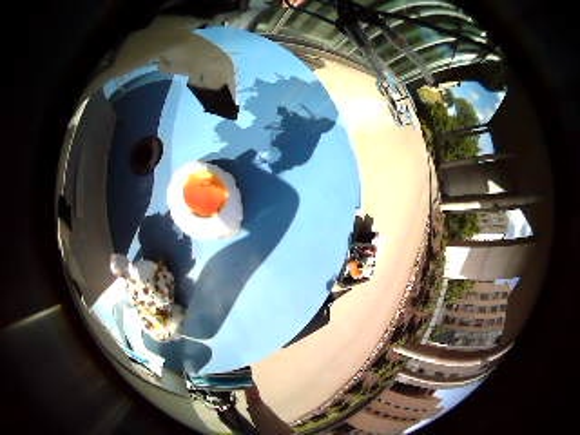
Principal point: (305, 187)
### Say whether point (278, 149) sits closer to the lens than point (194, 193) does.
Nope.

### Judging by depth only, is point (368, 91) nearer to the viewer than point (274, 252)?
Nope.

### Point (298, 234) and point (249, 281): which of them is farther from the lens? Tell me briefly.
point (298, 234)

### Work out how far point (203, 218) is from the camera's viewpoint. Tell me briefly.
Around 0.154m.

